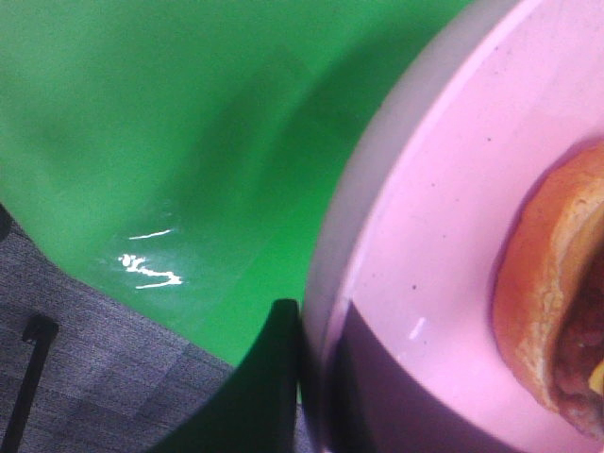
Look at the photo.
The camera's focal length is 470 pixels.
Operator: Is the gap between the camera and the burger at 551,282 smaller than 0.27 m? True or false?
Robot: True.
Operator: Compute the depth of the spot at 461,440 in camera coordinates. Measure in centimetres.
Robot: Depth: 6.5 cm.
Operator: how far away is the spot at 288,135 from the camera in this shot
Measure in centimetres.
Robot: 20.4 cm, roughly.
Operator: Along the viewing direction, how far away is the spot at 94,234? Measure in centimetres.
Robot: The depth is 18.1 cm.
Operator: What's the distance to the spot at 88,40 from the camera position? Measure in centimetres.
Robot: 15.9 cm, roughly.
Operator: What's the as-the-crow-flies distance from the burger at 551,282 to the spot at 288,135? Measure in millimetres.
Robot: Roughly 115 mm.
